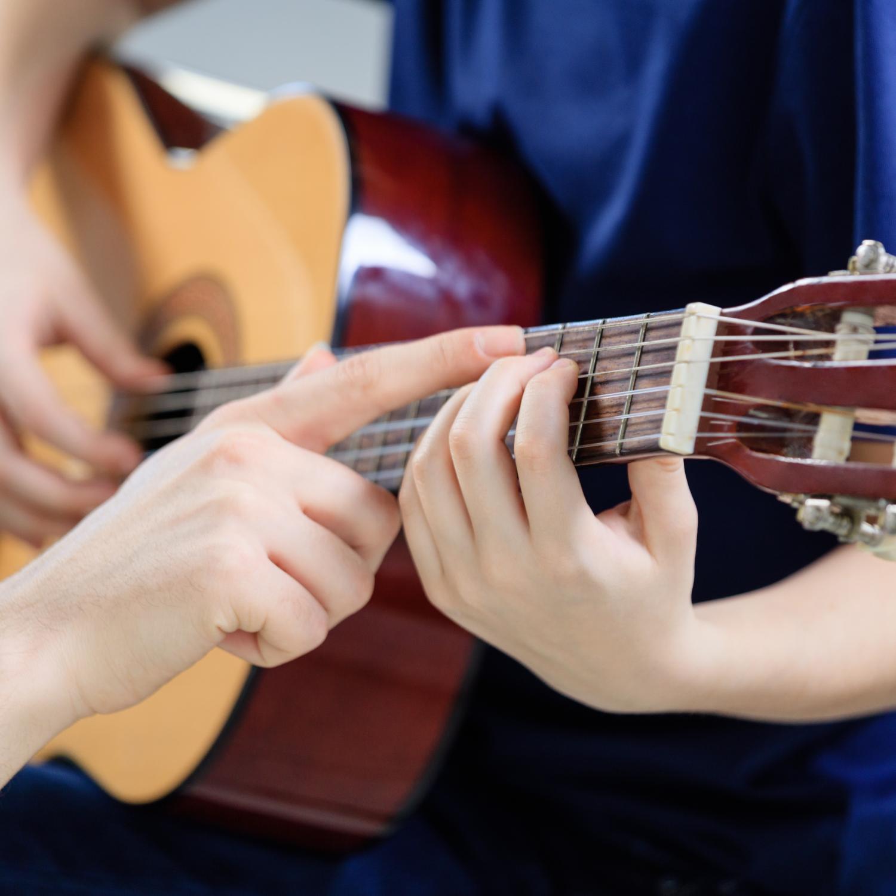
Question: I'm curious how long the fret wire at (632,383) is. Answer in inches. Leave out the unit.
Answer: 2.1

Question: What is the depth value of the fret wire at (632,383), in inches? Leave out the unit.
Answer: 22.1

